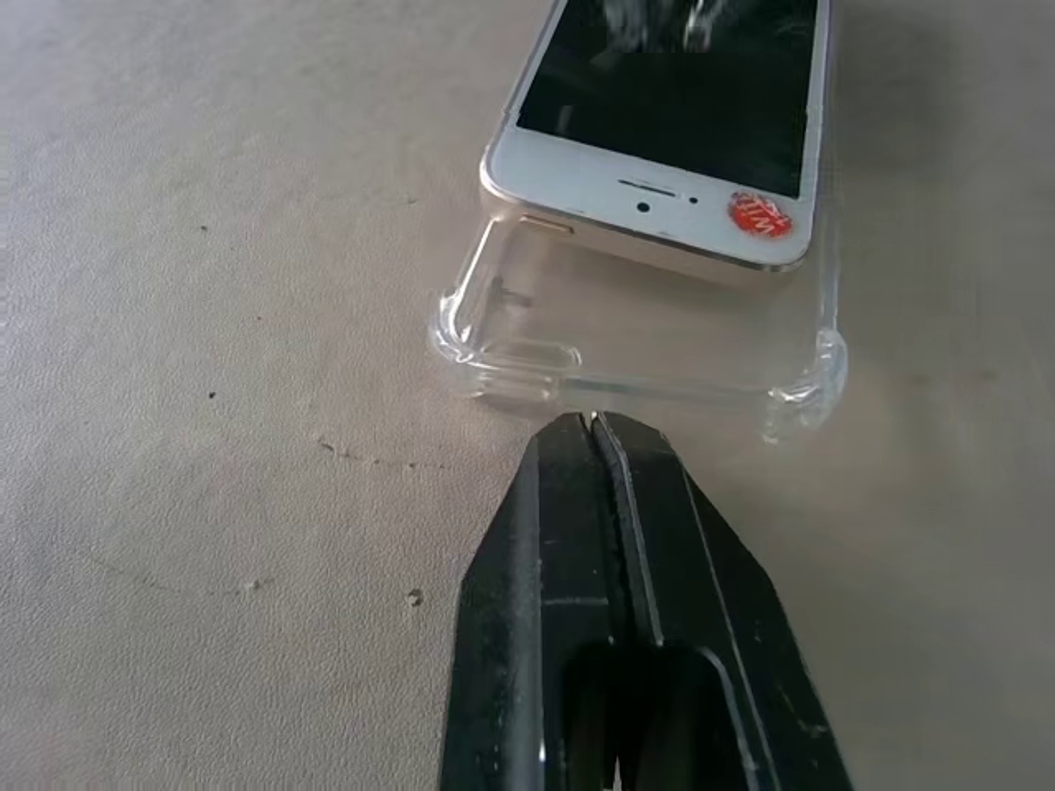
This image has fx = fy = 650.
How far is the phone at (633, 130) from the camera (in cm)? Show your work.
True span ≈ 5.9 cm
Edge pixels: (503, 121), (819, 143)
Apparent span = √((819 − 503)² + (143 − 121)²) = 317 px
Depth = focal length × true span / apparent span = 650 × 5.9 / 317 = 12.1 cm
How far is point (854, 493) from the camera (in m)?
0.108
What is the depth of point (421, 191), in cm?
13.7
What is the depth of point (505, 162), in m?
0.111
